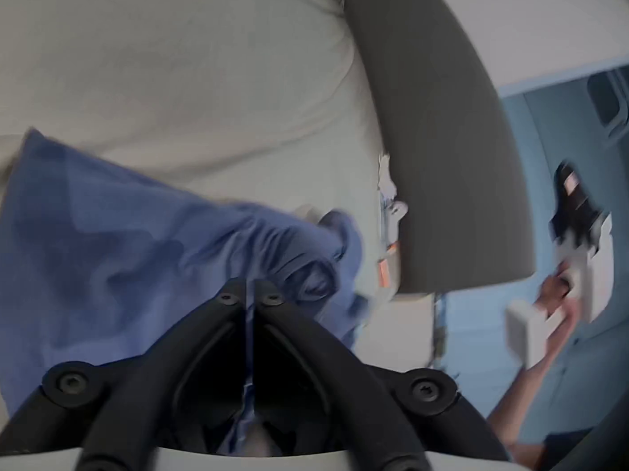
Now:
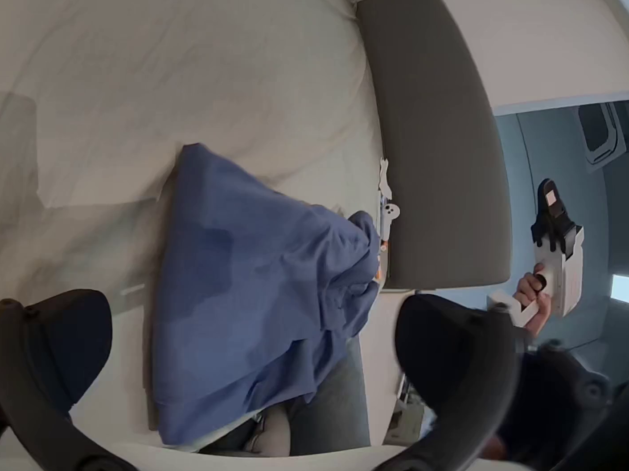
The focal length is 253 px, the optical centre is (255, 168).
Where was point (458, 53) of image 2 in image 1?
[453, 34]
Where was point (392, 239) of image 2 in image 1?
[403, 240]
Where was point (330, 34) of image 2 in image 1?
[299, 25]
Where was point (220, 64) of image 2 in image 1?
[116, 56]
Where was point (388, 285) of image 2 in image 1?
[403, 290]
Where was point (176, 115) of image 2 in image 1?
[54, 108]
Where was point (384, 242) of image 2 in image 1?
[392, 245]
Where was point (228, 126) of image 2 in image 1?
[118, 116]
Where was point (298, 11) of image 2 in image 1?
[247, 1]
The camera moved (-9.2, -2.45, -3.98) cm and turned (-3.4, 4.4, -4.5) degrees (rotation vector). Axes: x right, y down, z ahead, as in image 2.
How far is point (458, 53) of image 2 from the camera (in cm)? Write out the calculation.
Same point in image 1: (453, 34)
Lens distortion: too large to triangulate
Depth: about 80.4 cm
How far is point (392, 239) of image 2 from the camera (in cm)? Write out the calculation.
Same point in image 1: (403, 240)
Lens distortion: too large to triangulate
Depth: about 83.0 cm
